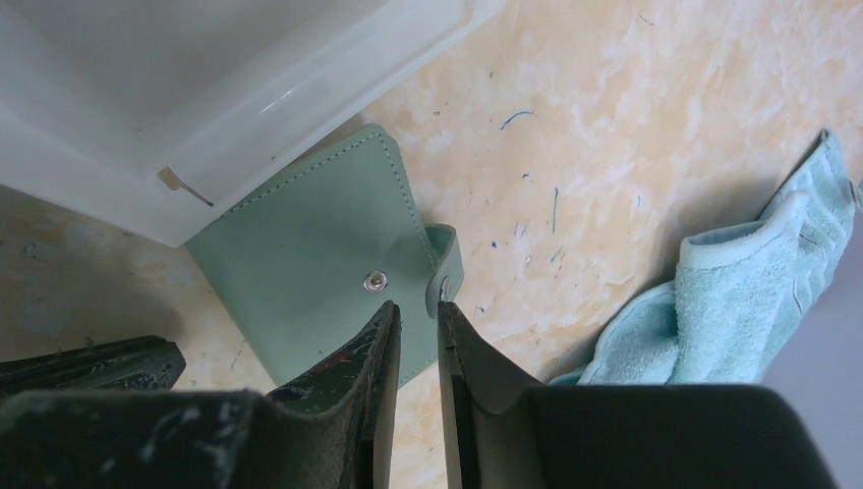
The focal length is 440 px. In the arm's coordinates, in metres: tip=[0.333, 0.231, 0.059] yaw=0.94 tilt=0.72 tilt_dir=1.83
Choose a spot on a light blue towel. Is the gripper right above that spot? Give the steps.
Light blue towel: at (702, 331)
Where the gripper would land: (391, 283)
Gap right in the image: about 0.206 m
Gap up in the image: about -0.070 m
Image right, in the arm's axes = (cos(yaw), sin(yaw)) = (cos(0.94), sin(0.94)) = (0.590, 0.808)
Image up, in the arm's axes = (-sin(yaw), cos(yaw)) = (-0.808, 0.590)
Move = gap right * image right + gap up * image up = 0.206 * (0.590, 0.808) + (-0.070) * (-0.808, 0.590) = (0.178, 0.125) m
Goal = tip + move = (0.333, 0.231) + (0.178, 0.125) = (0.511, 0.356) m
Distance to move = sqrt(0.178^2 + 0.125^2) = 0.218 m
Lined up (within 0.02 m)? 0.218 >= 0.02, so no
